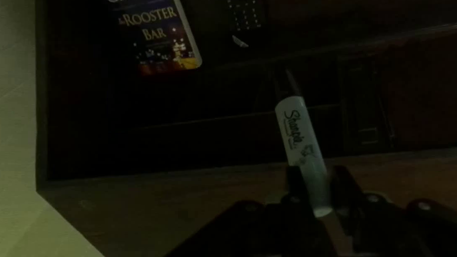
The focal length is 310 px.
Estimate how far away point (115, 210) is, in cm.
38.5
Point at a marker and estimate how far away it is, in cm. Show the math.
Location: (295, 127)
Opposite edges: (287, 162), (320, 151)
Apparent size = √((320 - 287)² + (162 - 151)²) = 35 px
Physical size ≈ 2.1 cm
Distance from the camera = focal length · physical size / apparent size = 310 · 2.1 / 35 = 18.6 cm
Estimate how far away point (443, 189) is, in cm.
28.9
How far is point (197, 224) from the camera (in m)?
0.390
